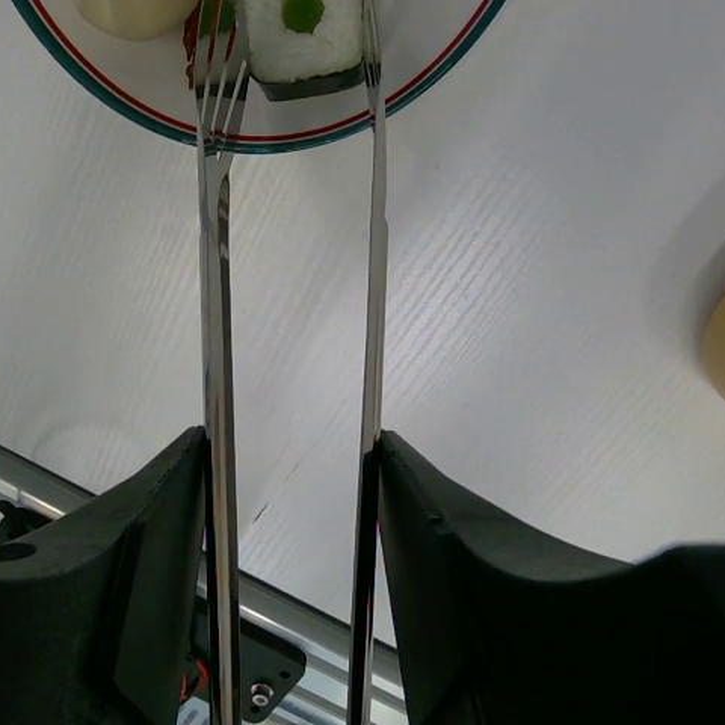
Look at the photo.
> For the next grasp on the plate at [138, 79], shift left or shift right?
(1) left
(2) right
(1) left
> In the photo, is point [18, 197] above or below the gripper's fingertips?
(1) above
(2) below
(1) above
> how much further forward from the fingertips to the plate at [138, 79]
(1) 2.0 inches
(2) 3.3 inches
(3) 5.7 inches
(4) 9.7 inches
(3) 5.7 inches
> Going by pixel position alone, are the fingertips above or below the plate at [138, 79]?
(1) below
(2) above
(1) below
